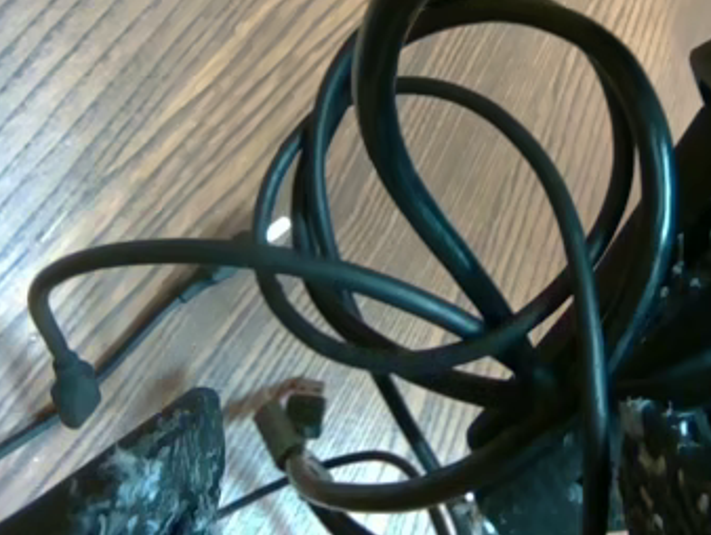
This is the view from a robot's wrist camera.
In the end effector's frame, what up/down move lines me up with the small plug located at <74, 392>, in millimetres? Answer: 85 millimetres down
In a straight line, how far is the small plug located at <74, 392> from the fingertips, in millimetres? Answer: 174 millimetres
